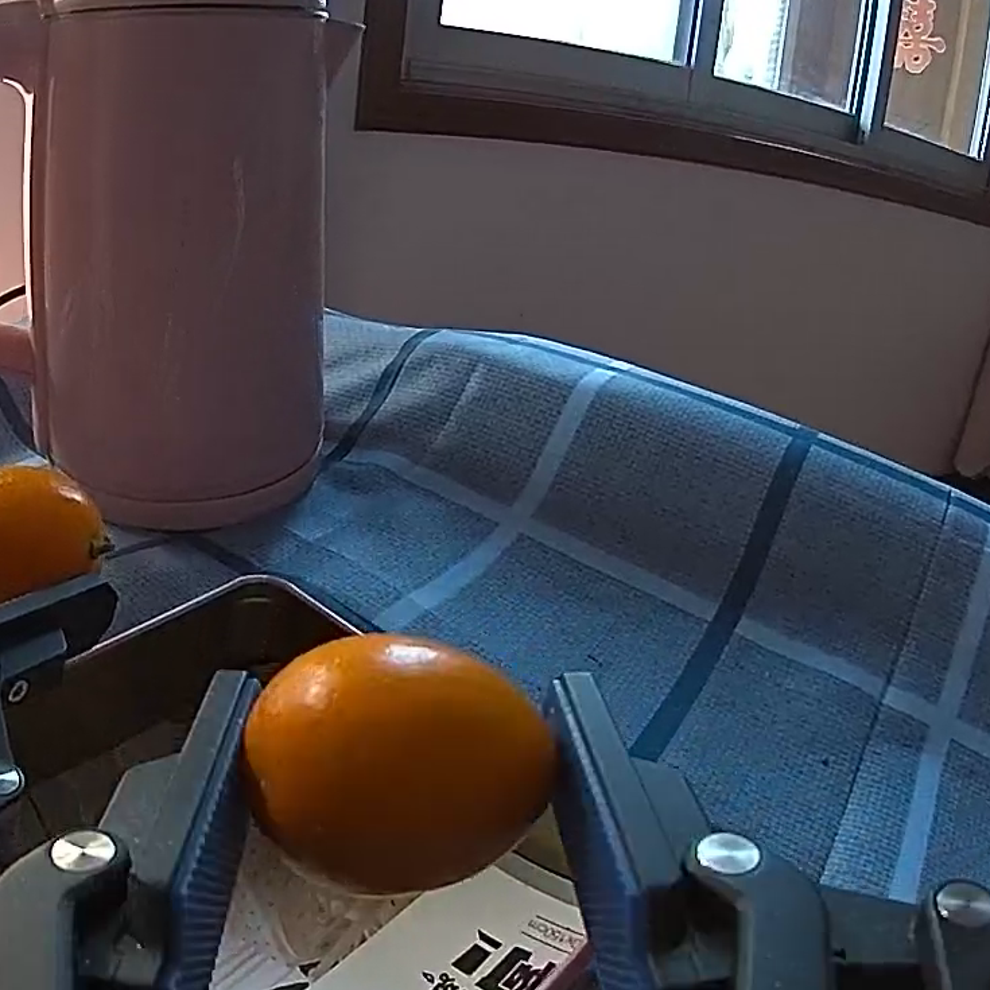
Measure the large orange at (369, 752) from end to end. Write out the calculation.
True span ≈ 3.7 cm
Edge pixels: (260, 697), (526, 831)
Apparent span = √((526 - 260)² + (831 - 697)²) = 298 px
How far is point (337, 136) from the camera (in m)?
1.024
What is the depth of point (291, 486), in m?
0.379
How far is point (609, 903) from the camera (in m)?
0.075
